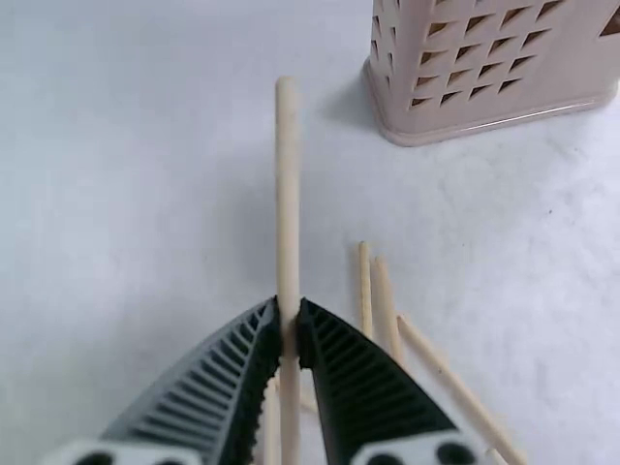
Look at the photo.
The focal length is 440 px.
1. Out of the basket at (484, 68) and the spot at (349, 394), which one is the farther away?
the basket at (484, 68)
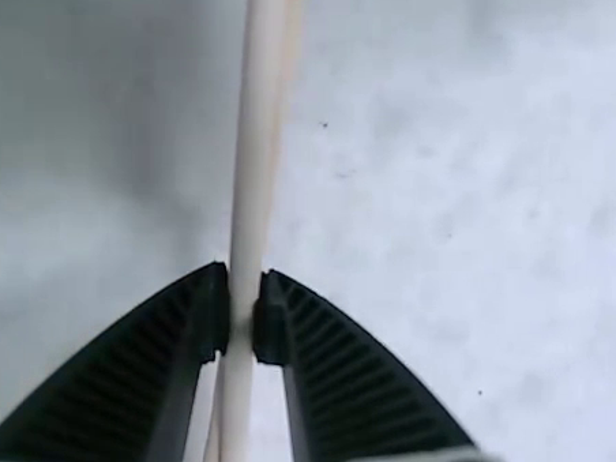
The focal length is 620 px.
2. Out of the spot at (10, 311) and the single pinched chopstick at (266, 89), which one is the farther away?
the spot at (10, 311)
